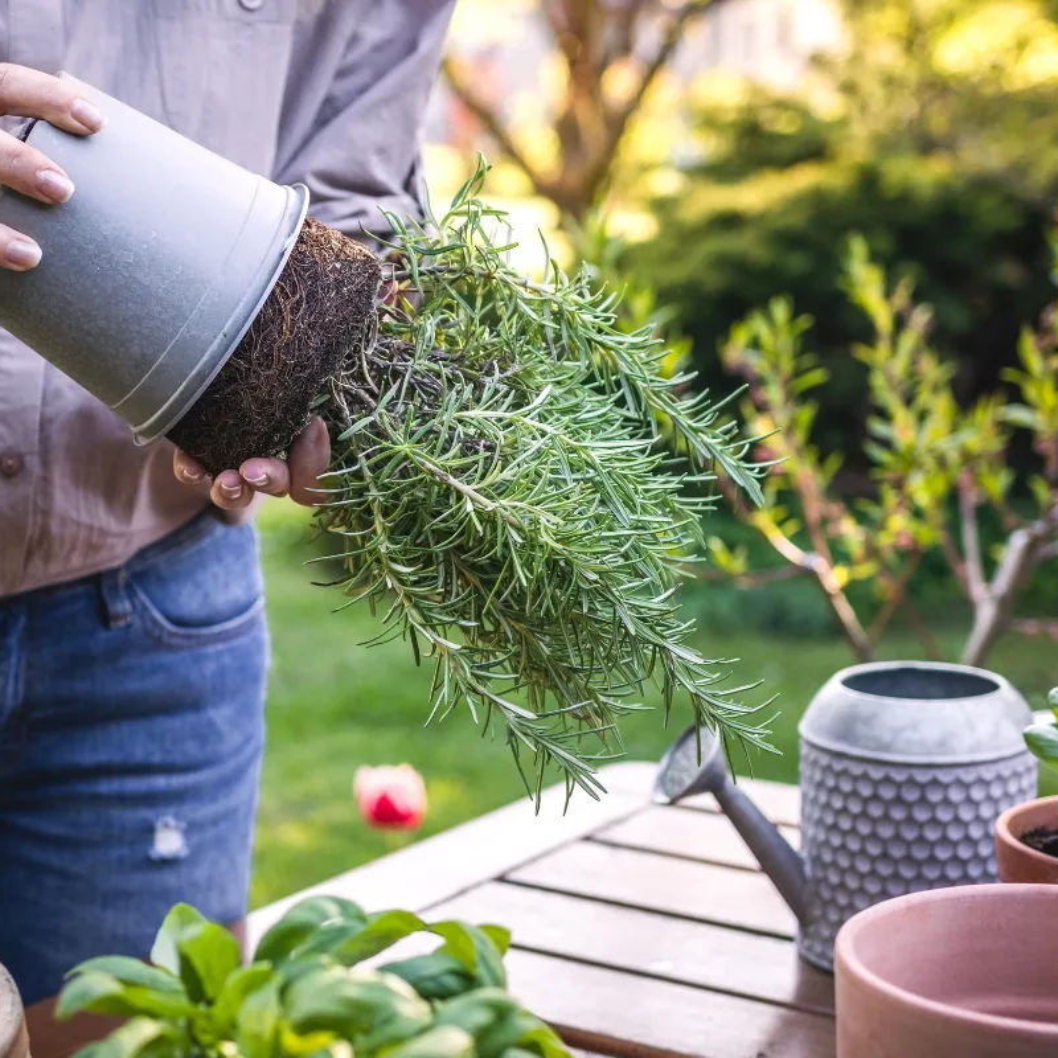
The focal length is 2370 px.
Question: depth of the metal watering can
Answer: 1.34 metres

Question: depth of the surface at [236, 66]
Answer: 1.41 metres

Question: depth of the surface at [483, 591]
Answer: 1.18 metres

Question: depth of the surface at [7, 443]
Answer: 1.38 metres

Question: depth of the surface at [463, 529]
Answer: 1.18 metres

